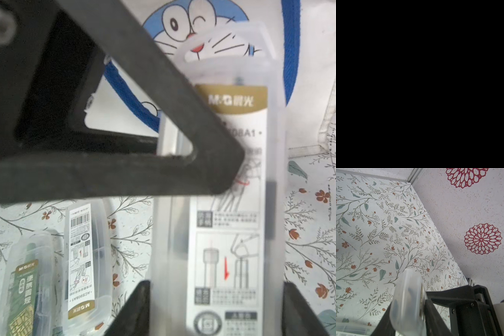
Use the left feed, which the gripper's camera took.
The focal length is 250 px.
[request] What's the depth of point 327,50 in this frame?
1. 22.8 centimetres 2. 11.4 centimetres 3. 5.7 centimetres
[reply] 1. 22.8 centimetres
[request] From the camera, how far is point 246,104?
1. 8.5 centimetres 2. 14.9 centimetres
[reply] 1. 8.5 centimetres
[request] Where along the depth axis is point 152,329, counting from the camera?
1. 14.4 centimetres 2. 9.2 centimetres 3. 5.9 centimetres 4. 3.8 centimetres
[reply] 2. 9.2 centimetres
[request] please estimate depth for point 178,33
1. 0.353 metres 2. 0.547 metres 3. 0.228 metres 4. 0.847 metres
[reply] 3. 0.228 metres
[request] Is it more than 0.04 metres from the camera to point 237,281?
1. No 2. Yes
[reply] 2. Yes
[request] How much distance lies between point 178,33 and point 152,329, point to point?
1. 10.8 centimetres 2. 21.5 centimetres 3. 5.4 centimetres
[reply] 2. 21.5 centimetres
